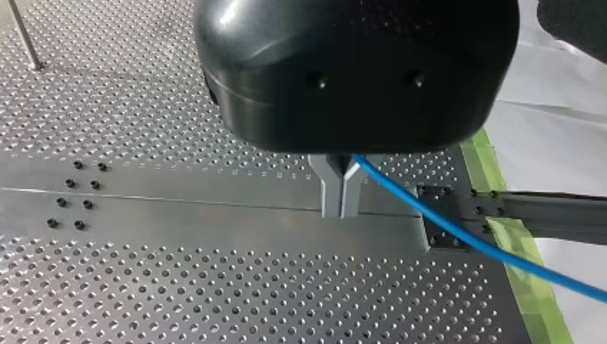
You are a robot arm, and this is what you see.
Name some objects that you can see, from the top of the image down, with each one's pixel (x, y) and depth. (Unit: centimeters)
1. metal rod: [35, 63], 66.2 cm
2. black metal bracket: [444, 201], 58.9 cm
3. green tape: [534, 297], 51.5 cm

